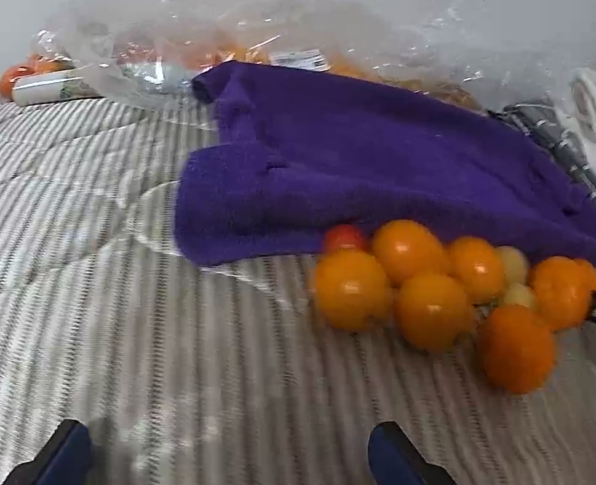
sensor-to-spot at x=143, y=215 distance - 18 cm
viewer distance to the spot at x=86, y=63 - 21 cm
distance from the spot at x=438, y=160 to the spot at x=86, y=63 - 28 cm
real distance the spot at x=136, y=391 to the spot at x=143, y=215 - 10 cm
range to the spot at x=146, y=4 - 31 cm
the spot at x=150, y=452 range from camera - 10 cm
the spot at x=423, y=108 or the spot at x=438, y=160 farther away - the spot at x=423, y=108
